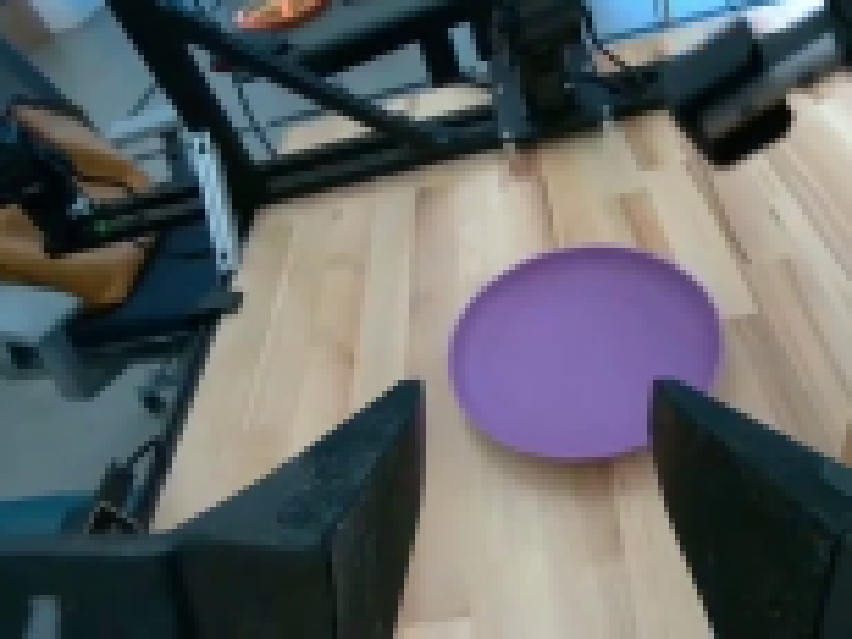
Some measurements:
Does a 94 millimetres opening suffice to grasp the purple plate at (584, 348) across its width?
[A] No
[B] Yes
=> [A]
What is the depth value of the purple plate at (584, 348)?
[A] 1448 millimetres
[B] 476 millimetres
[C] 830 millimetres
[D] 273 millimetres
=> [B]
